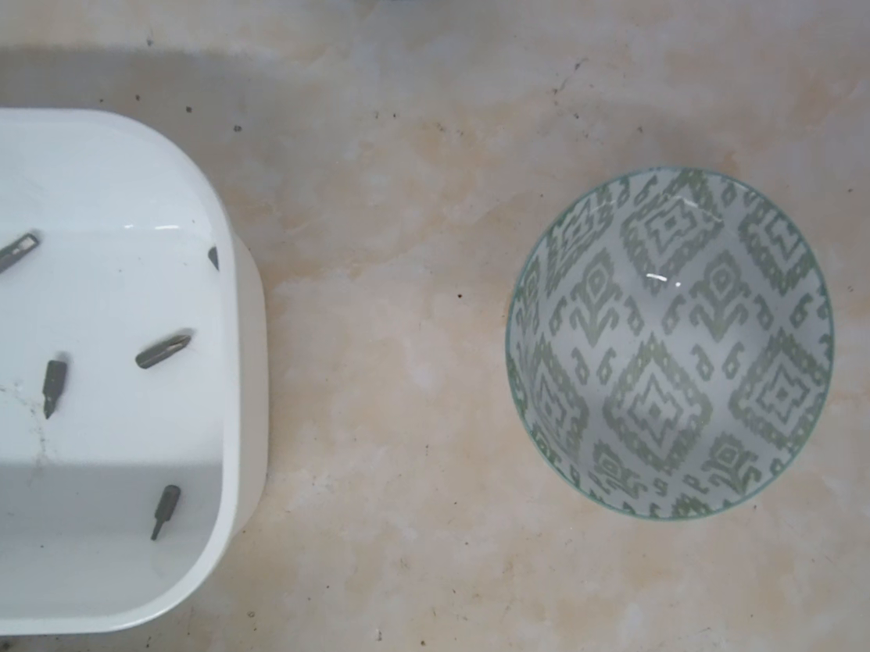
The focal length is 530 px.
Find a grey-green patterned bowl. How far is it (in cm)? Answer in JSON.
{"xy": [670, 342], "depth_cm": 23.3}
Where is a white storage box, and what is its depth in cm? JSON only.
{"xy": [236, 371], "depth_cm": 17.9}
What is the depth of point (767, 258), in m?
0.199
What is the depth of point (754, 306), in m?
0.212
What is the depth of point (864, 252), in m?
0.243
